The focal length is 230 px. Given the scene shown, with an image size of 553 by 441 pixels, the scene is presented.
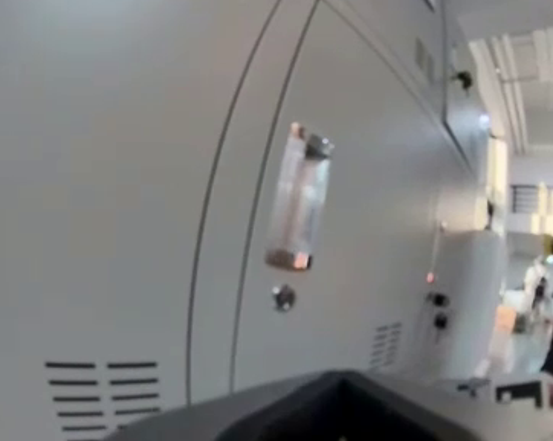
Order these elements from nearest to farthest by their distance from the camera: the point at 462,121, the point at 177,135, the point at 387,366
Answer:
the point at 177,135, the point at 387,366, the point at 462,121

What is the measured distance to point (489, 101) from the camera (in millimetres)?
3543

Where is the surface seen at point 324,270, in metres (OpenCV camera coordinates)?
(0.041, 0.043, 0.192)

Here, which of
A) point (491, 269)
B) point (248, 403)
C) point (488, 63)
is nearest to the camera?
point (248, 403)

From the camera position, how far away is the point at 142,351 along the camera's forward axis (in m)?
0.120

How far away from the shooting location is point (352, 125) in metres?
0.208

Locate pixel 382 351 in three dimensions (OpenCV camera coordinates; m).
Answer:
(0.132, 0.171, 0.245)

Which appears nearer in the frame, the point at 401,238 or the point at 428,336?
the point at 401,238

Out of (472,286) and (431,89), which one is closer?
(431,89)

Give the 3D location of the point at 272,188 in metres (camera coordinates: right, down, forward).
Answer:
(-0.003, -0.023, 0.167)

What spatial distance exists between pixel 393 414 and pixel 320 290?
13.9 centimetres

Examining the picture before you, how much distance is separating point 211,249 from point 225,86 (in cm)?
10.5

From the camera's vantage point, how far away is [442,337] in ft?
1.225

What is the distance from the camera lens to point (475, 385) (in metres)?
0.156

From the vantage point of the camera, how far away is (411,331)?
28.7 cm

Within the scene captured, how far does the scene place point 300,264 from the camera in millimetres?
179

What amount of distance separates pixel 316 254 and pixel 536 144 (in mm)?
8147

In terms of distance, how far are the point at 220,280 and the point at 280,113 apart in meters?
0.124

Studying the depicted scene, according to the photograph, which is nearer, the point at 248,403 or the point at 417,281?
the point at 248,403

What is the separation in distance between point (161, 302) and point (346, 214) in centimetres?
16.1

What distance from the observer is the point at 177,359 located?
13.0cm

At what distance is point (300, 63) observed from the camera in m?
0.176

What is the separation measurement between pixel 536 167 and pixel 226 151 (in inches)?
325.46
